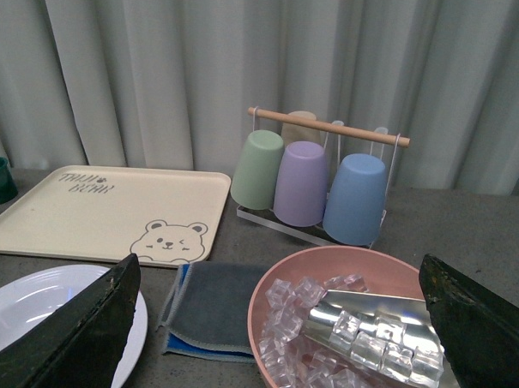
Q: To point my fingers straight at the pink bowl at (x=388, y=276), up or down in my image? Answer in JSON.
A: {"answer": "down"}
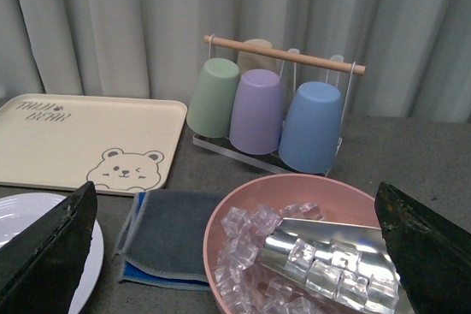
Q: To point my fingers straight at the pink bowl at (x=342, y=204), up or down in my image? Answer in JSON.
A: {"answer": "down"}
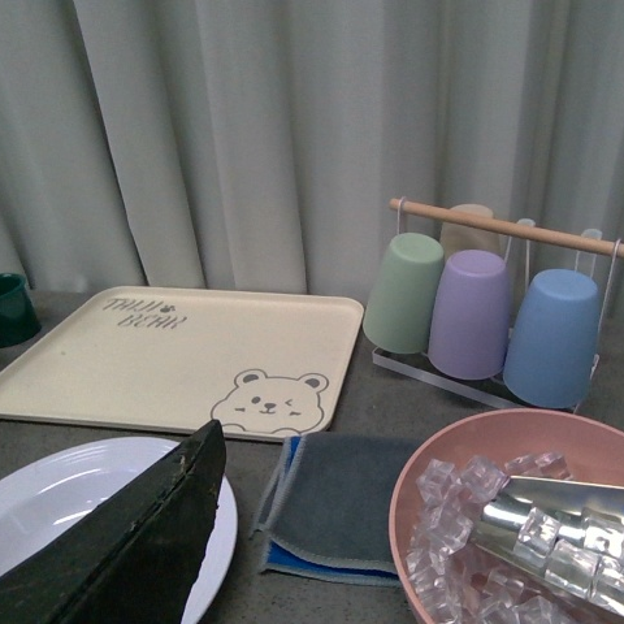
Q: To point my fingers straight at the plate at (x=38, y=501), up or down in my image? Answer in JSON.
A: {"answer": "down"}
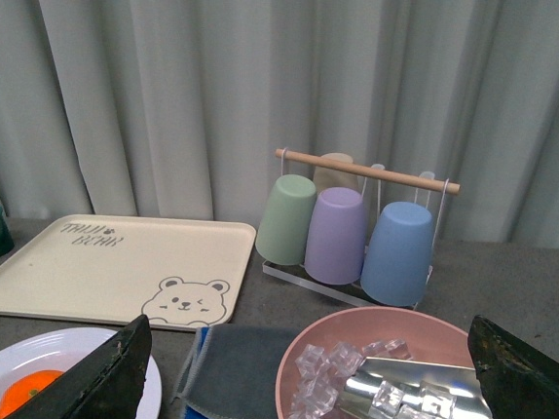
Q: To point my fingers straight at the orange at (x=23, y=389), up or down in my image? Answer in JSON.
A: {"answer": "down"}
